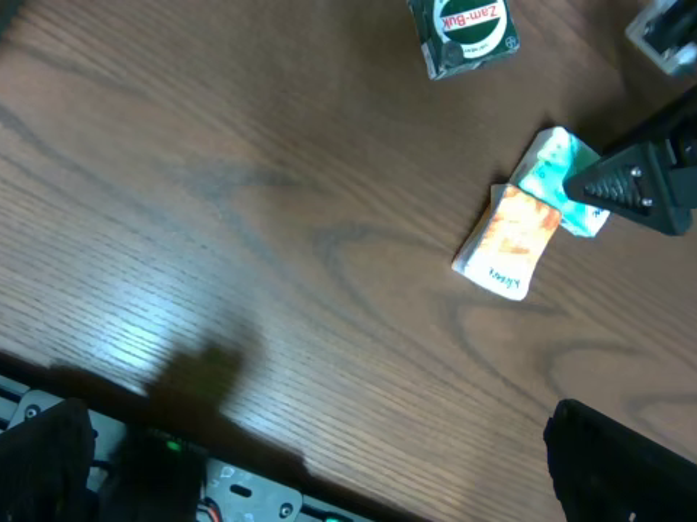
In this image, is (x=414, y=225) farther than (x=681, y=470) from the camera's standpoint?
Yes

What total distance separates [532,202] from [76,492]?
0.329 meters

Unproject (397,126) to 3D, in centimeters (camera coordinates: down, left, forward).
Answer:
(-10.0, -3.5, 35.4)

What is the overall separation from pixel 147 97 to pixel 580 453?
32.4 centimetres

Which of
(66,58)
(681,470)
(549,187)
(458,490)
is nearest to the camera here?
(681,470)

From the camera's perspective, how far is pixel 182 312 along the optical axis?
330 mm

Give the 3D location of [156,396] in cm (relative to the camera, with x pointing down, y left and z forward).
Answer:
(9.8, 13.9, 33.1)

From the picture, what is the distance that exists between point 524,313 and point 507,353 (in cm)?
3.5

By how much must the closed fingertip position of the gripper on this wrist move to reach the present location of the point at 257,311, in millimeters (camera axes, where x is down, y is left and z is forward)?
(3, 59, 247)

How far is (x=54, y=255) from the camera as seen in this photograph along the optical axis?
30.7cm

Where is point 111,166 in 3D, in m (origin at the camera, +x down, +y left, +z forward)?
(-0.065, 0.163, 0.311)

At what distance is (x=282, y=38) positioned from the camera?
1.084 ft

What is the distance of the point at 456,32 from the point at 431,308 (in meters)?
0.199

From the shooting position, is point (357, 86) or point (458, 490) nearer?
point (357, 86)

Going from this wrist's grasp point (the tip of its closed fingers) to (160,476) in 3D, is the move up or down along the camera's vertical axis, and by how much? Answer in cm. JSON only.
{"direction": "down", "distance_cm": 11.2}

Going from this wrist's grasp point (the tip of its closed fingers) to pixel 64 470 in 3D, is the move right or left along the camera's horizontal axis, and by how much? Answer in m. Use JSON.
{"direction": "left", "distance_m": 0.044}

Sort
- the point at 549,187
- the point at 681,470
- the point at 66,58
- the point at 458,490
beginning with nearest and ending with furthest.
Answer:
the point at 681,470 < the point at 66,58 < the point at 549,187 < the point at 458,490

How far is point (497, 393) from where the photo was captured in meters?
0.391

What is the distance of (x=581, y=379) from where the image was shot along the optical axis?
0.407 metres

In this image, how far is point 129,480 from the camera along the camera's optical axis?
0.992 feet

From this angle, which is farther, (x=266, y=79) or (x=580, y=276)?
(x=580, y=276)

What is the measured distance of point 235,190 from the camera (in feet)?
1.088

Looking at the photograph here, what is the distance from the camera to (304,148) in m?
0.340

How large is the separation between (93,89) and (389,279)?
248 millimetres

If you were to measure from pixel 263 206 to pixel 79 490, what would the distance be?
0.263m

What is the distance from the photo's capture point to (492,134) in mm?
372

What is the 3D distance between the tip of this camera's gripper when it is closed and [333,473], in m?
0.301
